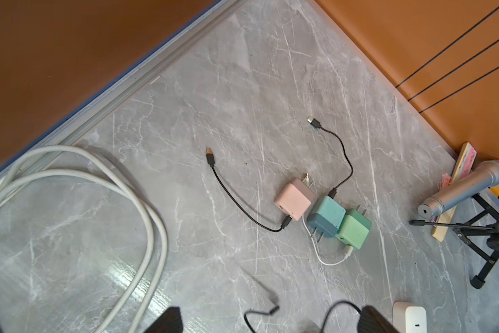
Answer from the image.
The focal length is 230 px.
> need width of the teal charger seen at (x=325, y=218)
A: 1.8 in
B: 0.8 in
A
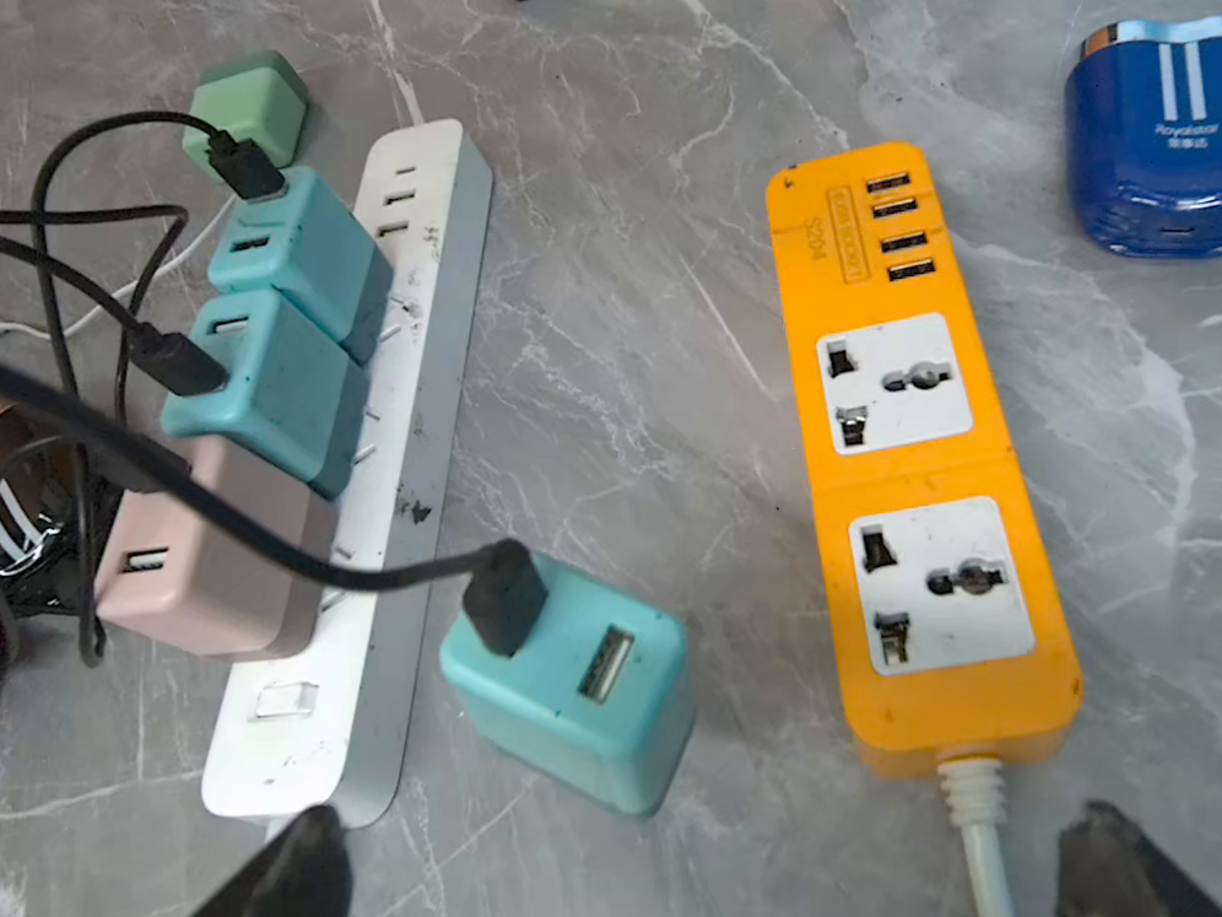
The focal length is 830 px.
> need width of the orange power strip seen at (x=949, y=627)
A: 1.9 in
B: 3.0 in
A
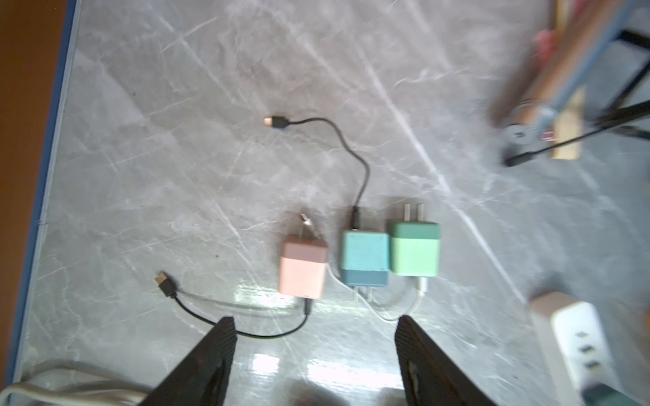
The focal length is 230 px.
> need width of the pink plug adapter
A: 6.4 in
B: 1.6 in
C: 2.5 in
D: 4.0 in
B
